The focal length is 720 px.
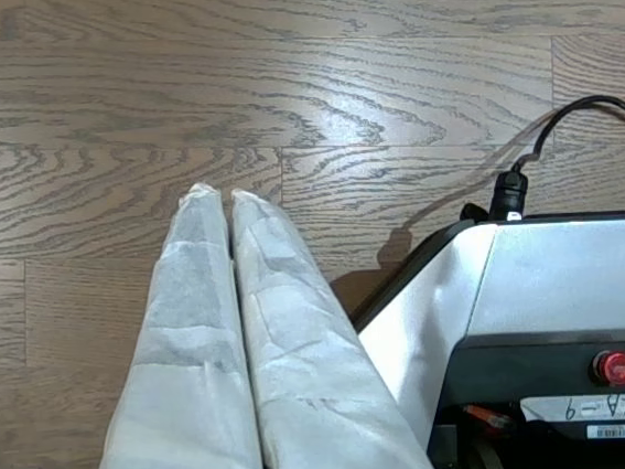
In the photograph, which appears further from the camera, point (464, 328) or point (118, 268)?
point (118, 268)

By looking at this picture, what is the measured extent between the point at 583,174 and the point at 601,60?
0.137 meters

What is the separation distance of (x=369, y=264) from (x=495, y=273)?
0.256m

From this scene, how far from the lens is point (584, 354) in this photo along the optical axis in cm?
63.5

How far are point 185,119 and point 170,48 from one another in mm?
89

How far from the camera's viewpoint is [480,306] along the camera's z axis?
0.623m

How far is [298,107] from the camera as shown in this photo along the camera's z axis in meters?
0.864

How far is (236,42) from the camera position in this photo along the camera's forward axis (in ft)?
2.806

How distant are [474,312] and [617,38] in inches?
18.75

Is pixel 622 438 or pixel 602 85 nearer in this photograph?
pixel 622 438

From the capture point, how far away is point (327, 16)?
874mm

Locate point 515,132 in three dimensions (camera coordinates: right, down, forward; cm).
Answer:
(22.9, -11.7, 90.2)

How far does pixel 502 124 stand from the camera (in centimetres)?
90.1

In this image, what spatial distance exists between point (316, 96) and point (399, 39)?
0.389ft

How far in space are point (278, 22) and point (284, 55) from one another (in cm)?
4.1

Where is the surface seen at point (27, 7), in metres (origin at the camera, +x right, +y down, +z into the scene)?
(-0.343, -0.276, 0.816)

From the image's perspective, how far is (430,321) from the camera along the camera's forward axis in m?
0.618

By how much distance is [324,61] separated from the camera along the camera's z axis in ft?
2.859

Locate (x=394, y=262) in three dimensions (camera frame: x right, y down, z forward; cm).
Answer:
(9.0, 3.4, 87.1)

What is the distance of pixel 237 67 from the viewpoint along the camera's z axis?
0.854 m
